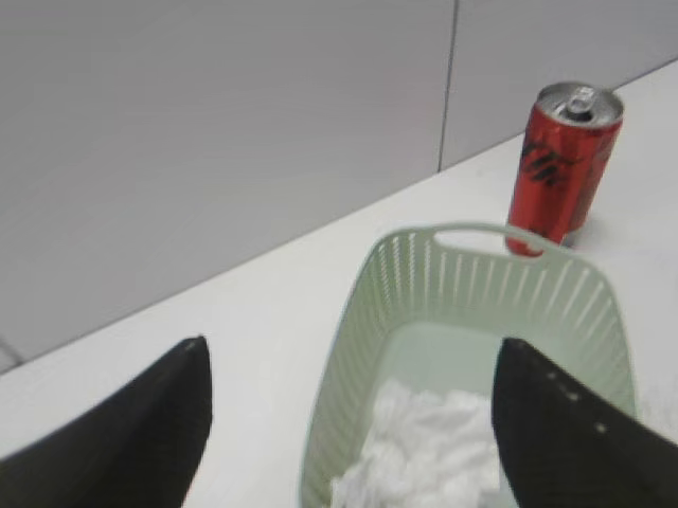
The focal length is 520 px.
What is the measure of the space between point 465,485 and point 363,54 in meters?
0.283

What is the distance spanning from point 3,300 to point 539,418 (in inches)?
14.34

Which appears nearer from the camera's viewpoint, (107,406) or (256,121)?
(107,406)

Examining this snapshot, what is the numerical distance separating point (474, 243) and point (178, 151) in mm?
240

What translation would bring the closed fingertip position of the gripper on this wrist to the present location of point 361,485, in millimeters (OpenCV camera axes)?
(8, 94, 147)

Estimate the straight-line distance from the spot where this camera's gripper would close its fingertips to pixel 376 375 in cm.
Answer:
23.0

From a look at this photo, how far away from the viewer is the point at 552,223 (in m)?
0.386

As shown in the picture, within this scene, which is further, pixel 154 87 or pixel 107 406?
pixel 154 87

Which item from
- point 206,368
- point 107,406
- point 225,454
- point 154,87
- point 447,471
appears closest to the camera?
point 107,406

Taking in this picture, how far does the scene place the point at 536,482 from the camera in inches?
3.81

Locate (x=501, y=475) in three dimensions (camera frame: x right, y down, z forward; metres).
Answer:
(0.086, 0.129, 0.284)

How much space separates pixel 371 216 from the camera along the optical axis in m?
0.466

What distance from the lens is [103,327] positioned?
1.342 feet

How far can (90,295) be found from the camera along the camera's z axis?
0.385 metres

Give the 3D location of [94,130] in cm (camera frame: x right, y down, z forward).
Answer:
(-14.4, -6.2, 30.5)

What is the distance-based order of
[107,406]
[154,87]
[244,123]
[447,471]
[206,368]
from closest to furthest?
[107,406], [206,368], [447,471], [154,87], [244,123]

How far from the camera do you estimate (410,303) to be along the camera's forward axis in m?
0.365

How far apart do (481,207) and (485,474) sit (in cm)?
24.4

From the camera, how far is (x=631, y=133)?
52.4cm

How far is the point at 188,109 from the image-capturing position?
32.8 centimetres

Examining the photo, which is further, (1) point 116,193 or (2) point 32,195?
(1) point 116,193

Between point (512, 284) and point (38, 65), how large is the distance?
29.6cm

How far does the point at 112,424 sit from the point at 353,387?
24.7 centimetres

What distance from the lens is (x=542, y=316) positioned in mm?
340

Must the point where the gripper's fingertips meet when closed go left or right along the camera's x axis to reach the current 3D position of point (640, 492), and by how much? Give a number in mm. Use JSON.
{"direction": "right", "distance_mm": 34}

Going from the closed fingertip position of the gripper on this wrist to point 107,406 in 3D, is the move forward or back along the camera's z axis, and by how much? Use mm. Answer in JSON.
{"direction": "back", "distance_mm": 33}

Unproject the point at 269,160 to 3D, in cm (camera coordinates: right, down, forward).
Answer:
(-5.5, -5.8, 38.9)
